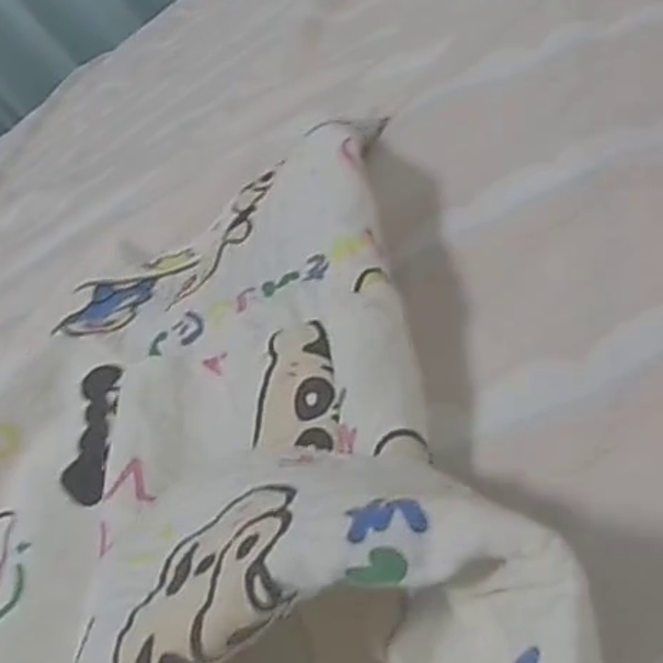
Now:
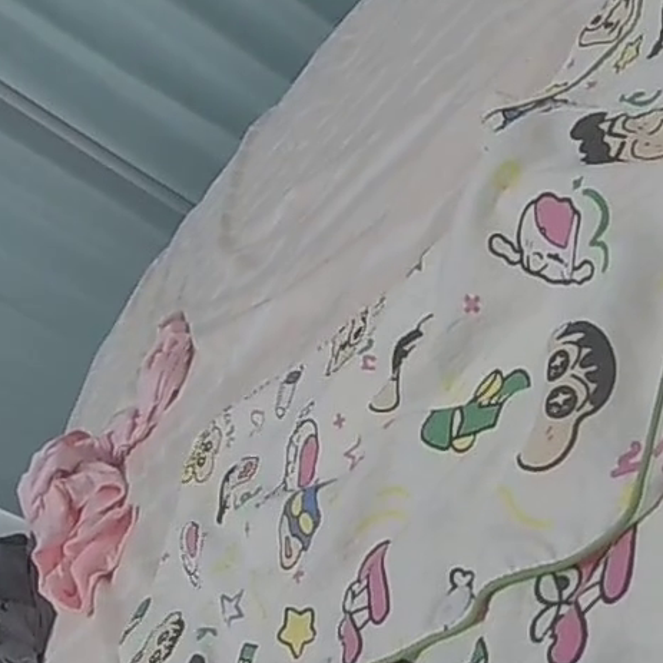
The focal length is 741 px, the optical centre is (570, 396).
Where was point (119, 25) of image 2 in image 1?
out of view
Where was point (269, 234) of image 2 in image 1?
out of view
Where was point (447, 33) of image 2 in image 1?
[212, 76]
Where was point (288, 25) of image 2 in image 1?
out of view
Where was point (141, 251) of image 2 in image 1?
out of view
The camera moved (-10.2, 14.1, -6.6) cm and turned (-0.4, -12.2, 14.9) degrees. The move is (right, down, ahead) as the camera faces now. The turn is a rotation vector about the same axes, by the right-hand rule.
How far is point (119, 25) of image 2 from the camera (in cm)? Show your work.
Same point in image 1: out of view, so can't triangulate
Depth ≈ 131.1 cm
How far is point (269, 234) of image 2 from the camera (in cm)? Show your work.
Same point in image 1: out of view, so can't triangulate
Depth ≈ 72.0 cm
